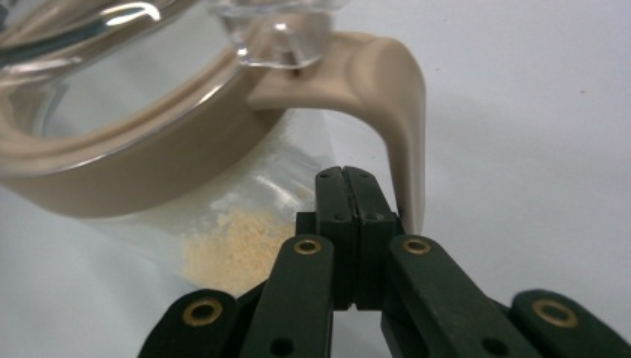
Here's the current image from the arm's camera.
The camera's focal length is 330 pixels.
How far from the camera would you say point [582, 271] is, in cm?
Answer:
10.9 cm from the camera.
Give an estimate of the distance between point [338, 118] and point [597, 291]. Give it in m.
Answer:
About 0.123 m.
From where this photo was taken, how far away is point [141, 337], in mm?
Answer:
Looks like 130 mm.
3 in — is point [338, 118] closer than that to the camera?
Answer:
no
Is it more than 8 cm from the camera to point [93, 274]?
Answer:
yes
